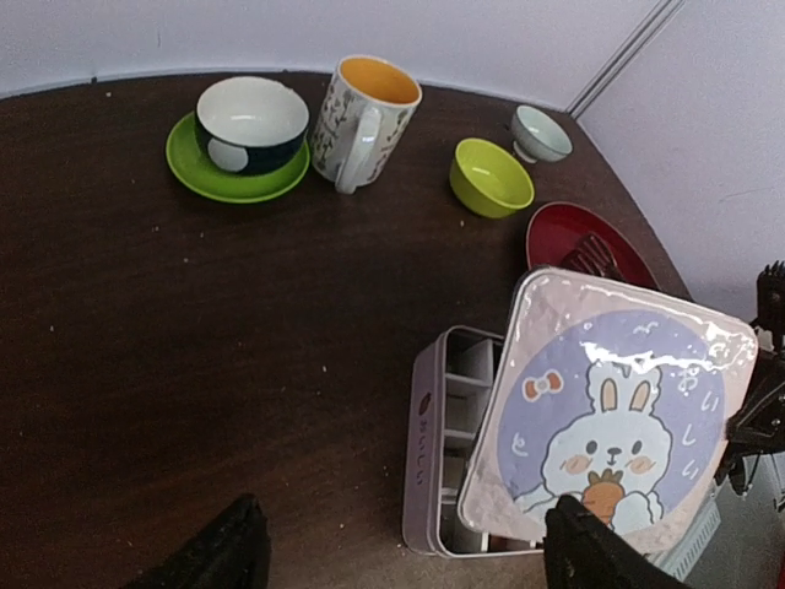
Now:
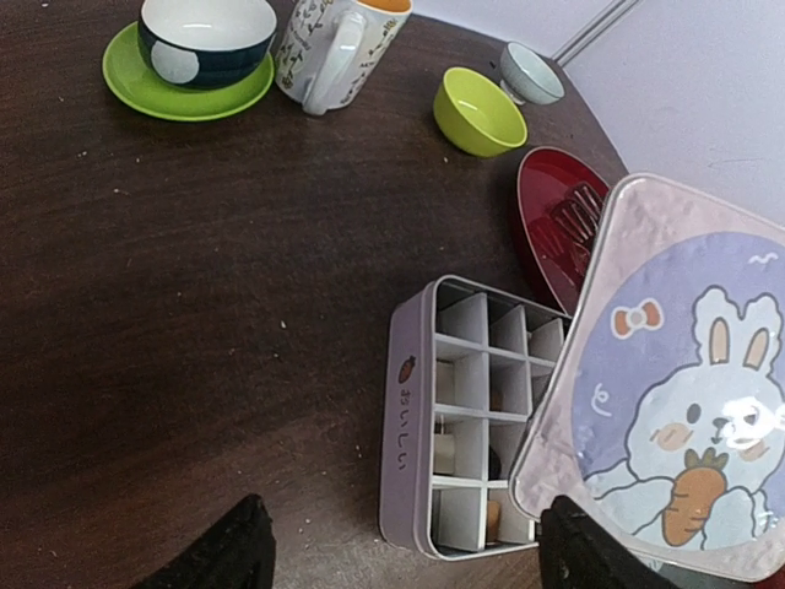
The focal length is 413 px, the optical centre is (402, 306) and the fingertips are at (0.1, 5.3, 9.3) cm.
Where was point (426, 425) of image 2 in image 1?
[437, 448]
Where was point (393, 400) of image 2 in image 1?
[414, 428]
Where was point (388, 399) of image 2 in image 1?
[410, 427]
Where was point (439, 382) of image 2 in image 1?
[452, 413]
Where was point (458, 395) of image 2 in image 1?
[469, 424]
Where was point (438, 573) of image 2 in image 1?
[453, 576]
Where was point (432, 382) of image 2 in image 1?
[442, 414]
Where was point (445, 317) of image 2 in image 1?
[461, 359]
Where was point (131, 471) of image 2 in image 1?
[199, 481]
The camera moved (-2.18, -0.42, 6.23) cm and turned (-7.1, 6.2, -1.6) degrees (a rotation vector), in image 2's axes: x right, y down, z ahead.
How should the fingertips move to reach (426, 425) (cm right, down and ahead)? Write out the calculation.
Match in image 1: (437, 448)
Lens distortion: small
Without the rotation = (437, 448) rotated by (7.1, -6.2, 1.6) degrees = (389, 393)
Shift in x = 389 - 426 = -37 px
Pixels from centre = 389 - 402 = -13 px
Depth = (focal length * move right - pixels from centre * move ahead) / shift = (413 * (-2.18) - (-13) * 6.23) / (-37) = (-900.34 - (-80.99)) / (-37) = -819.35 / (-37) = 22.1 cm
Right of the camera = (x - centre x) * depth / focal length = (426 - 402) * 22.1 / 413 = 1.3 cm
Down from the camera = (y - centre y) * depth / focal length = (425 - 306) * 22.1 / 413 = 6.4 cm
From the fingertips = (right, down, depth) - fingertips = (1.3, 6.4, 22.1) - (0.1, 5.3, 9.3) = (1.2, 1.1, 12.8) cm
Between the fingers? no
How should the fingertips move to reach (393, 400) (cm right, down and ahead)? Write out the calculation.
Match in image 1: (414, 428)
Lens distortion: small
Without the rotation = (414, 428) rotated by (7.1, -6.2, 1.6) degrees = (367, 374)
Shift in x = 367 - 393 = -26 px
Pixels from centre = 367 - 402 = -35 px
Depth = (focal length * move right - pixels from centre * move ahead) / shift = (413 * (-2.18) - (-35) * 6.23) / (-26) = (-900.34 - (-218.05)) / (-26) = -682.29 / (-26) = 26.2 cm
Right of the camera = (x - centre x) * depth / focal length = (393 - 402) * 26.2 / 413 = -0.6 cm
Down from the camera = (y - centre y) * depth / focal length = (400 - 306) * 26.2 / 413 = 6.0 cm
From the fingertips = (right, down, depth) - fingertips = (-0.6, 6.0, 26.2) - (0.1, 5.3, 9.3) = (-0.7, 0.7, 16.9) cm
Between the fingers? no
